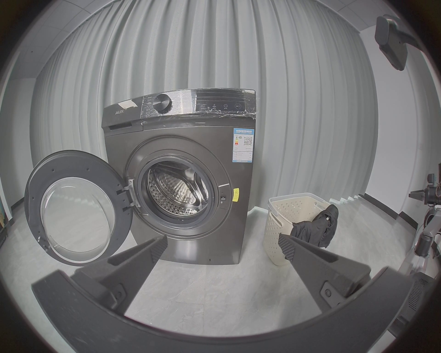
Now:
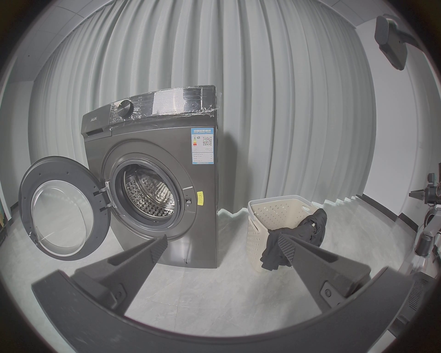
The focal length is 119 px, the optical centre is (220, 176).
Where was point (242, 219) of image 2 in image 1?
[255, 217]
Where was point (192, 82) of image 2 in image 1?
[210, 83]
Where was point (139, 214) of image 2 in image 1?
[163, 213]
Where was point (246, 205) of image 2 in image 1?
[258, 204]
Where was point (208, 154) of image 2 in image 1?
[247, 153]
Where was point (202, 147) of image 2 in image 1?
[243, 147]
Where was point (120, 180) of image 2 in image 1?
[145, 178]
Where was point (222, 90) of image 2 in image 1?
hidden
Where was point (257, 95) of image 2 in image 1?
[271, 98]
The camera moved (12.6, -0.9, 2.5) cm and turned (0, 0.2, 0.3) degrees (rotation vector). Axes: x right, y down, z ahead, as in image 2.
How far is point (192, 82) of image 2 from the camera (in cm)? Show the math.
Match in image 1: (210, 83)
Lens distortion: too large to triangulate
Depth by eye ≈ 73.3 cm
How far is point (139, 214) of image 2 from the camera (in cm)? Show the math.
Match in image 1: (163, 213)
Lens distortion: too large to triangulate
Depth by eye ≈ 51.6 cm
